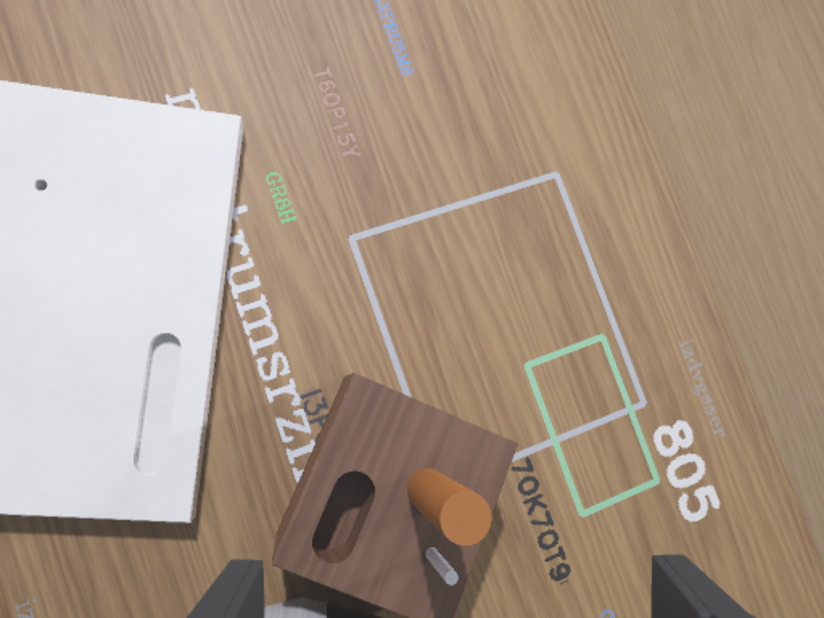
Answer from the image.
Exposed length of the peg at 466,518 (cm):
6.1
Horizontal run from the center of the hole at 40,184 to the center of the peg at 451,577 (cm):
23.2
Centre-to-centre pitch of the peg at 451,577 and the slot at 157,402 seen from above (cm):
13.0
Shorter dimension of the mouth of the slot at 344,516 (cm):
1.7
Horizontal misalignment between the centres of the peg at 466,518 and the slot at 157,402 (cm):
11.9
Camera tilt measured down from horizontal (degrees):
77
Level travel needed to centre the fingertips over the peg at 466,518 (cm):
1.6
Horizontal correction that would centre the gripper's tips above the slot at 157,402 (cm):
10.7
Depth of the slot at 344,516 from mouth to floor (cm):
2.3
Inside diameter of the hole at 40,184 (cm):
0.5
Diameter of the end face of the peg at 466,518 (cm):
1.6
